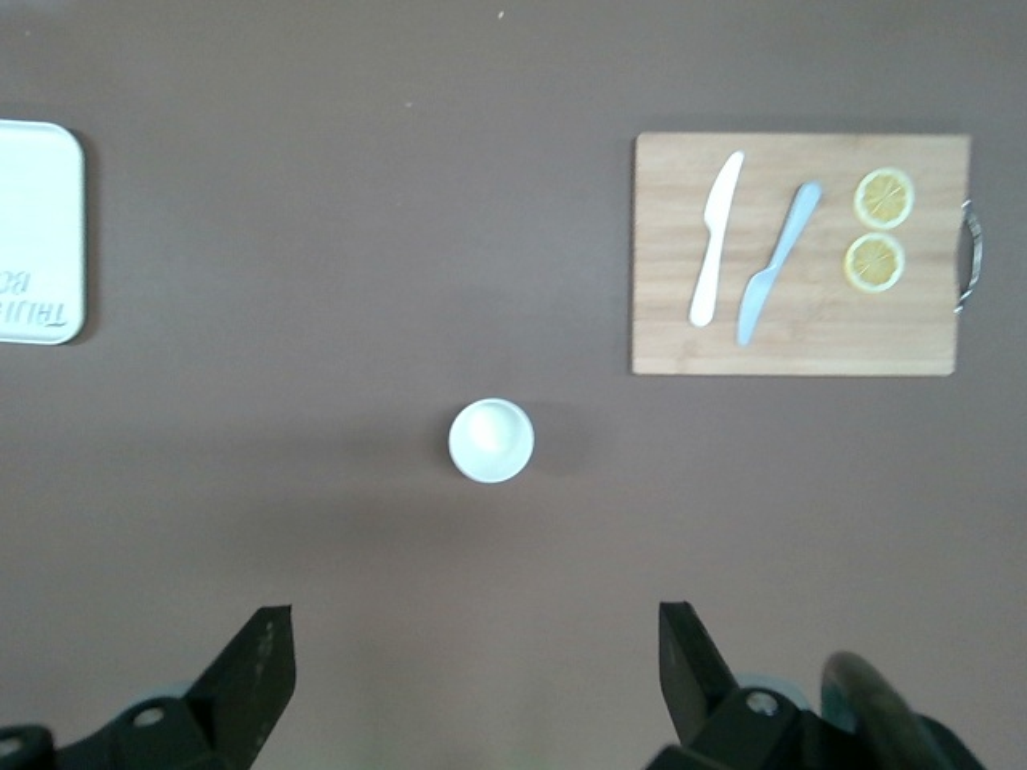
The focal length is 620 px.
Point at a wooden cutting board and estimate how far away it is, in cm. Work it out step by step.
Pixel: (822, 328)
Endpoints: (634, 254), (955, 254)
Size in the image = 955 − 634 = 321 px
True size ≈ 33.1 cm
Distance = focal length × true size / size in the image = 620 × 33.1 / 321 = 63.9 cm
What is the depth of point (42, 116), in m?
0.620
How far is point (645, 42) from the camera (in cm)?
61.7
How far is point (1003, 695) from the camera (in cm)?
68.0
